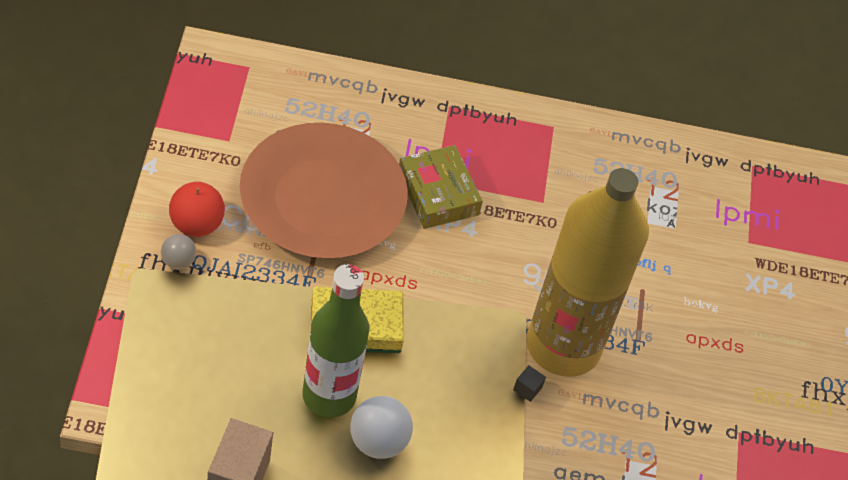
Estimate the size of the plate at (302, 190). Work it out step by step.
Actual span: about 19.6 cm
Opposite edges: (240, 190), (407, 190)
Span in the image = 407 - 240 = 167 px
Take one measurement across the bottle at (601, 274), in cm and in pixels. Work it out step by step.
Actual span: about 8.5 cm
Opposite edges: (552, 258), (629, 284)
Span in the image = sqrt((629 - 552)^2 + (284 - 258)^2) = 81 px
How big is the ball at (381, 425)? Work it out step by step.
Actual span: about 6.5 cm
Opposite edges: (381, 396), (381, 458)
Span in the image = 458 - 396 = 62 px
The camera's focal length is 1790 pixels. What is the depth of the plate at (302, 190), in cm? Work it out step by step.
Depth = focal length * actual span / span in the image = 1790 * 19.6 / 167 = 210.1 cm
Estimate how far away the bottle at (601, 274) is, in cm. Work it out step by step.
Depth = focal length * actual span / span in the image = 1790 * 8.5 / 81 = 187.8 cm
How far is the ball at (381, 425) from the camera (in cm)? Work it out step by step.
Depth = focal length * actual span / span in the image = 1790 * 6.5 / 62 = 187.7 cm
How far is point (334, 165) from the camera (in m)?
2.131
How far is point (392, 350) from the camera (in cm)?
199.0
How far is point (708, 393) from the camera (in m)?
2.018
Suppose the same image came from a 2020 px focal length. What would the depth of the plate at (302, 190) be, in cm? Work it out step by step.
Depth = focal length * actual span / span in the image = 2020 * 19.6 / 167 = 237.1 cm
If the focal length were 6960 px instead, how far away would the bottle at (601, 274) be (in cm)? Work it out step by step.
Depth = focal length * actual span / span in the image = 6960 * 8.5 / 81 = 730.4 cm
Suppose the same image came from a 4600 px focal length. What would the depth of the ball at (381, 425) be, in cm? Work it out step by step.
Depth = focal length * actual span / span in the image = 4600 * 6.5 / 62 = 482.3 cm
